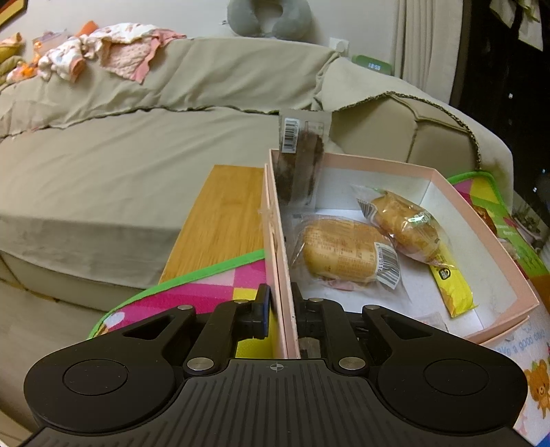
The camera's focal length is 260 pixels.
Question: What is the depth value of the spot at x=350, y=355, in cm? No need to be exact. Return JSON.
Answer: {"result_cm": 6}

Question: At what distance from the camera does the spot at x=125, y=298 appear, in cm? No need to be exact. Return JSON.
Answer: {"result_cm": 48}

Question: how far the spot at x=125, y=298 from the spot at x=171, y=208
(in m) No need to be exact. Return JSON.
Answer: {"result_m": 0.26}

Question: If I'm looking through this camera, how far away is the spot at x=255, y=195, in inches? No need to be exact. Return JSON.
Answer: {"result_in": 12}

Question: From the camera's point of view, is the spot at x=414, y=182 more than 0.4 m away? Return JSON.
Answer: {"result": false}

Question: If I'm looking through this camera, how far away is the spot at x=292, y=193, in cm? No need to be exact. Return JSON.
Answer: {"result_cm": 23}

